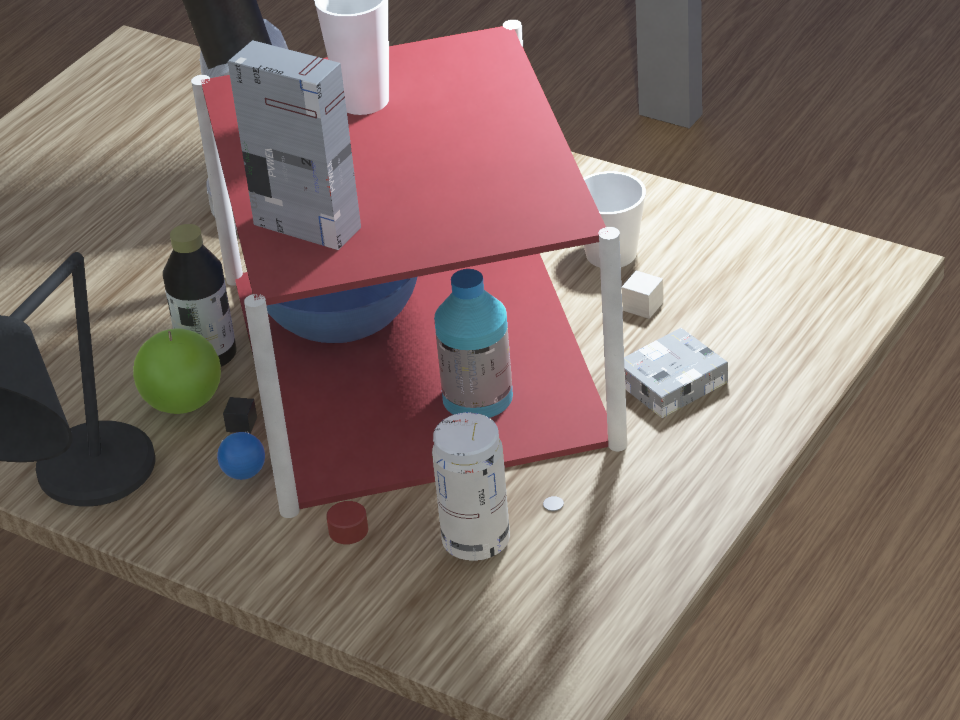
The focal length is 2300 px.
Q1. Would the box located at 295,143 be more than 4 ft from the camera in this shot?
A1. Yes.

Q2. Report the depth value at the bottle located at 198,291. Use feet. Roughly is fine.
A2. About 7 ft.

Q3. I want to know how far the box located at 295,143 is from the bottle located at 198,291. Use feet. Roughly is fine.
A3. About 1 ft.

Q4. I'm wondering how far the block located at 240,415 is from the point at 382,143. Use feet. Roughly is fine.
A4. About 1 ft.

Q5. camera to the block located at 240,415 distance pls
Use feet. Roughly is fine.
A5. About 7 ft.

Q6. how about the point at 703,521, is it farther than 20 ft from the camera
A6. No.

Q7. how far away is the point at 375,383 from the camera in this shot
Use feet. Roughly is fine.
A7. About 7 ft.

